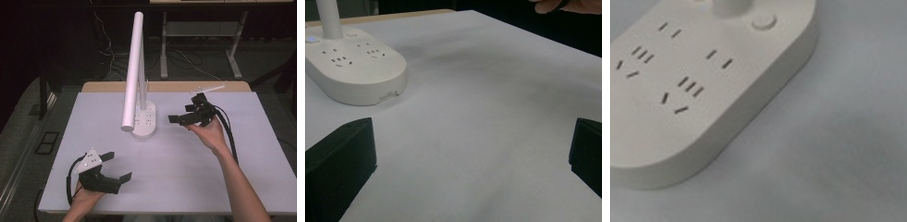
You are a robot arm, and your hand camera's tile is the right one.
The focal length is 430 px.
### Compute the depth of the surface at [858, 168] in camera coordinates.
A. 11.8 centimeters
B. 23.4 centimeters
B

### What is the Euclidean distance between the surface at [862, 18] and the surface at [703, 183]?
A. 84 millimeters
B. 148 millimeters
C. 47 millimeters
B

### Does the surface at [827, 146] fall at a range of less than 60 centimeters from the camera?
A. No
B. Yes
B

